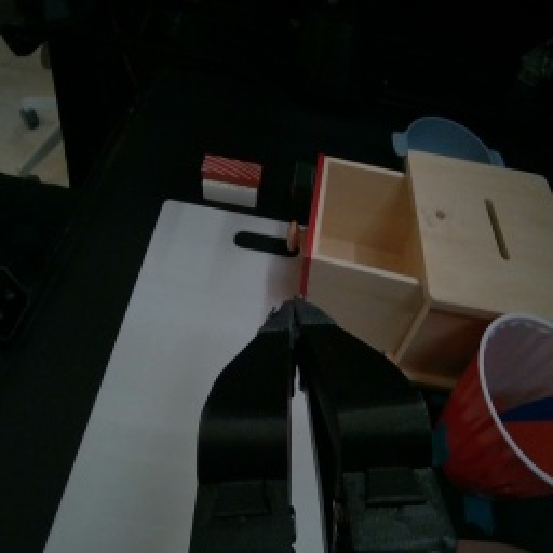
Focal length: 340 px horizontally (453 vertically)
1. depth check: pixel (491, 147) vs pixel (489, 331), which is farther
Pixel (491, 147).
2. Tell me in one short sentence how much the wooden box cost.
I can't tell the wooden box's price from the photo.
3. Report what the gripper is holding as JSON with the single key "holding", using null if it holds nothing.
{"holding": null}
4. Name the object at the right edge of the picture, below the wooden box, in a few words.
A red cup with a white rim
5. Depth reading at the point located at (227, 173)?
433 millimeters.
